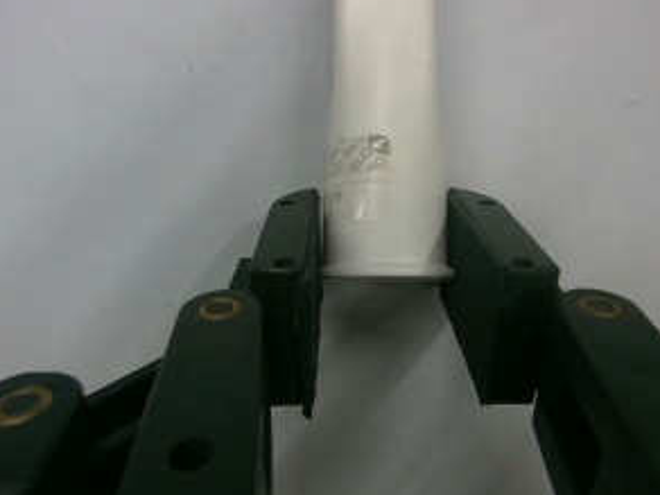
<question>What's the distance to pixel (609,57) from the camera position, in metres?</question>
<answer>Depth: 0.111 m.</answer>
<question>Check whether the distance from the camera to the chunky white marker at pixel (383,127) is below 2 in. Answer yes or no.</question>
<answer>no</answer>
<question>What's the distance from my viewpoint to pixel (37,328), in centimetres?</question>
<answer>Maybe 11.2 cm.</answer>
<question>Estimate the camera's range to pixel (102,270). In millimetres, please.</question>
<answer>Somewhere near 112 mm.</answer>
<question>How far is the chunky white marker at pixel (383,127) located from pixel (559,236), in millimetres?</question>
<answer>Estimated: 54 mm.</answer>
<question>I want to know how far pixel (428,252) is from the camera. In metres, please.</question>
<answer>Its depth is about 0.080 m.</answer>
